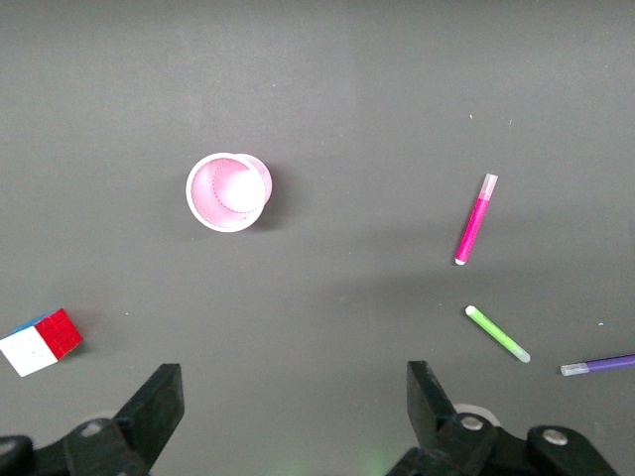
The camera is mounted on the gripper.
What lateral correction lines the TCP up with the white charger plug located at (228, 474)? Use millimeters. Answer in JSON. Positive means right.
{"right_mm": null}
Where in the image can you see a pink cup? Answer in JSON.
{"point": [230, 191]}
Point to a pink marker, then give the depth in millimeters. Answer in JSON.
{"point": [474, 220], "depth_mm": 538}
